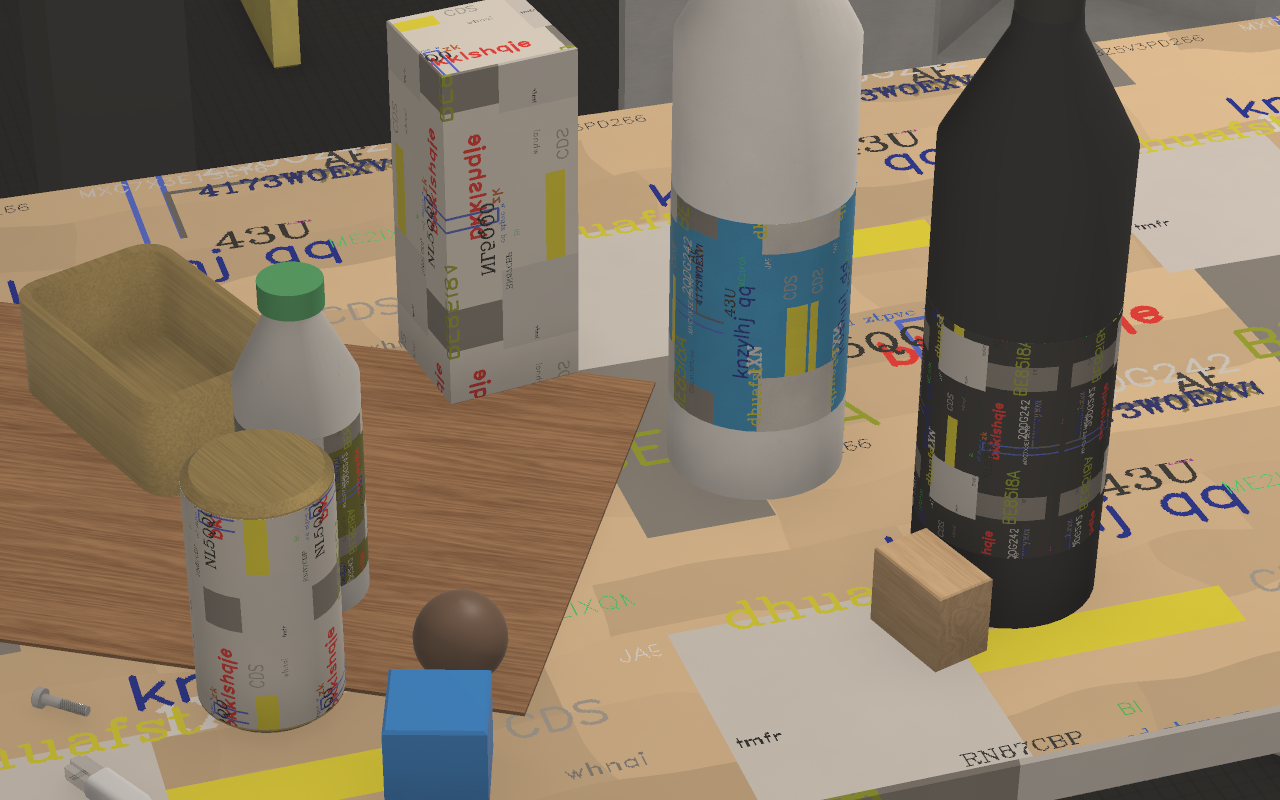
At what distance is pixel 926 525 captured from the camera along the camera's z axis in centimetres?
147.1

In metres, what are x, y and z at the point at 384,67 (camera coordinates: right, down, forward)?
(-0.320, -0.416, 3.985)

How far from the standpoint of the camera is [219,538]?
4.406ft

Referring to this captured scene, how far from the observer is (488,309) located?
5.268 ft

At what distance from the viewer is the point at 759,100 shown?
144.1cm

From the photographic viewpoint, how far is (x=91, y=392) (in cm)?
156.9

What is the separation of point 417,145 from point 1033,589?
1.242 feet

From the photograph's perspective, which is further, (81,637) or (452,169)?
(452,169)

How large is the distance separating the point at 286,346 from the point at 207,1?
9.218ft

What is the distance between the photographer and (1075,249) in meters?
1.366

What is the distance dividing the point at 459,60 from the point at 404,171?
0.088 meters

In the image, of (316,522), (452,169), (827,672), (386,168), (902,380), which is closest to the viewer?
(316,522)

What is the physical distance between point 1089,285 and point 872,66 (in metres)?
1.333

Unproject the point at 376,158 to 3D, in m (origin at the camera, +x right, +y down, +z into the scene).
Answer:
(-0.153, -0.140, 1.851)

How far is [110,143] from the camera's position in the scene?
300.0 centimetres

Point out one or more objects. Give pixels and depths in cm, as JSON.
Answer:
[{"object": "box", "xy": [485, 195], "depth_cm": 157.0}, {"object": "block", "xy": [931, 599], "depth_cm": 142.8}]

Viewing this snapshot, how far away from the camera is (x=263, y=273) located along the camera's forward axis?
4.621 ft

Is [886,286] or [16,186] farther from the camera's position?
[16,186]
